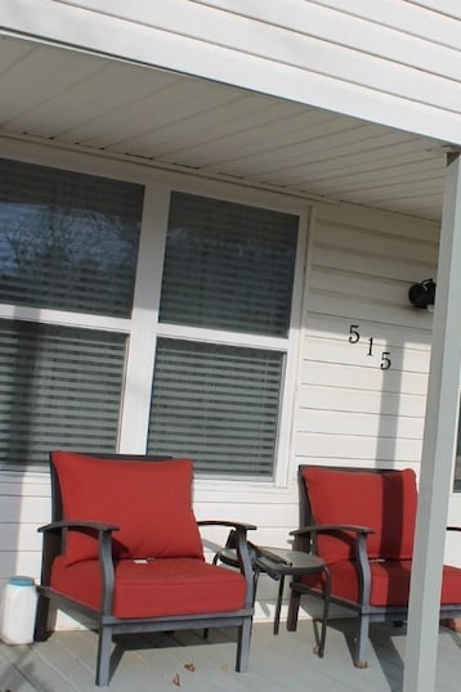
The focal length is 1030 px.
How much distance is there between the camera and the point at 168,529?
15.7ft

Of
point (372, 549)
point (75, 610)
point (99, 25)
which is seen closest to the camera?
point (99, 25)

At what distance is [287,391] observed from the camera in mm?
5708

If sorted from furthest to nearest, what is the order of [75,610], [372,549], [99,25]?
[372,549] → [75,610] → [99,25]

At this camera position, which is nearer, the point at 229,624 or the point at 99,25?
the point at 99,25

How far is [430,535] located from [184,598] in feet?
3.35

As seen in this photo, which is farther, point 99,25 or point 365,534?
point 365,534

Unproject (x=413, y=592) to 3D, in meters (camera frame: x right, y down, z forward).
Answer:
(0.75, 1.01, 4.22)

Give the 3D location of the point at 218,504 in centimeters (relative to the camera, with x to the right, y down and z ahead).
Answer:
(-6, 84, 547)

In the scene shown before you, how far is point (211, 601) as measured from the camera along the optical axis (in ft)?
13.8

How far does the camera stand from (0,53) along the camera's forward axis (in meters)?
3.58

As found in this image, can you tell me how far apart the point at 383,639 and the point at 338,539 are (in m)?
0.59

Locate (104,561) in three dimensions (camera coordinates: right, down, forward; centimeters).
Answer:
(-48, 83, 403)

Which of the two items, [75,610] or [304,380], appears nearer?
[75,610]

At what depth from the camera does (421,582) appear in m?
4.17

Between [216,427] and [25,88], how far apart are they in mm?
2186

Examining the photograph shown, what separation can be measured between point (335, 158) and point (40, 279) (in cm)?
152

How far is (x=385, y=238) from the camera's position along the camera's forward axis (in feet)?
19.9

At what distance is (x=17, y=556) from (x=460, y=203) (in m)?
2.60

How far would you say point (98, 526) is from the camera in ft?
13.5

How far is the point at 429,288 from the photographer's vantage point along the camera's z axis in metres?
6.03

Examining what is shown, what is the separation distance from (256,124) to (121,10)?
1.02m

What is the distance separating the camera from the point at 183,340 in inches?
213
